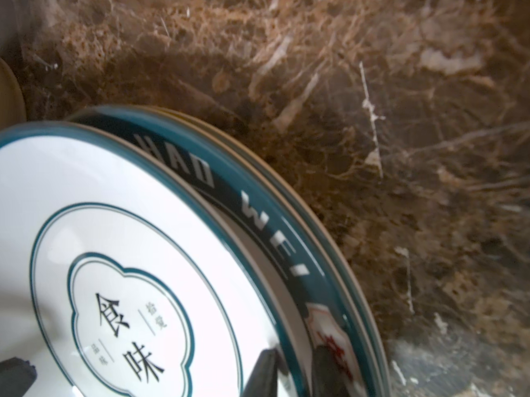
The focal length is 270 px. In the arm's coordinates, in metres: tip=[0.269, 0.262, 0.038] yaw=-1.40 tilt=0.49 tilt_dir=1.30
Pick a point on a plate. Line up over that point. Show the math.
Plate: at (110, 284)
Spot straight below the gripper: (292, 362)
Offset right in the image ~ -0.099 m
Offset up in the image ~ 0.004 m
Image right, in the arm's axes = (cos(yaw), sin(yaw)) = (cos(-1.40), sin(-1.40)) = (0.170, -0.985)
Image up, in the arm's axes = (-sin(yaw), cos(yaw)) = (0.985, 0.170)
Move = offset right * image right + offset up * image up = -0.099 * (0.170, -0.985) + 0.004 * (0.985, 0.170) = (-0.013, 0.098) m
Goal = tip + move = (0.269, 0.262) + (-0.013, 0.098) = (0.256, 0.360) m
Length of the move = sqrt((-0.013)**2 + 0.098**2) = 0.099 m
Lined up already (within 0.02 m)? 0.099 >= 0.02, so no
